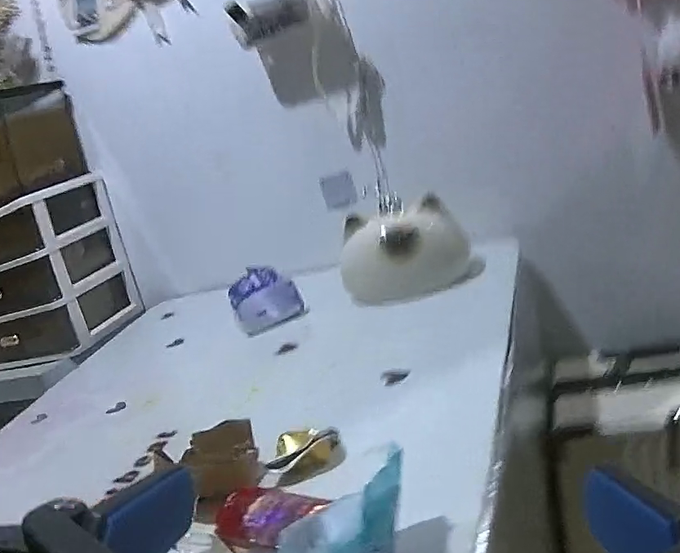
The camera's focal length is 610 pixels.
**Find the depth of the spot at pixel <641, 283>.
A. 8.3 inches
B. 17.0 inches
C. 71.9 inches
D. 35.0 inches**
D

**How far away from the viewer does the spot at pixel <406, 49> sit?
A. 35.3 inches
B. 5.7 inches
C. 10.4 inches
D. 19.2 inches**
A

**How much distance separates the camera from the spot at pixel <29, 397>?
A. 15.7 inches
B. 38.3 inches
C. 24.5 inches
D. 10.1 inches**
B

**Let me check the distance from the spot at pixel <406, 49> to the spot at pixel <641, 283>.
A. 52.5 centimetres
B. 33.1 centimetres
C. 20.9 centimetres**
A

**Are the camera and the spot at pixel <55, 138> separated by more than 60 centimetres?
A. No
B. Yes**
B

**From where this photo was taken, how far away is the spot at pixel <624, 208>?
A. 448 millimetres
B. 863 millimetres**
B

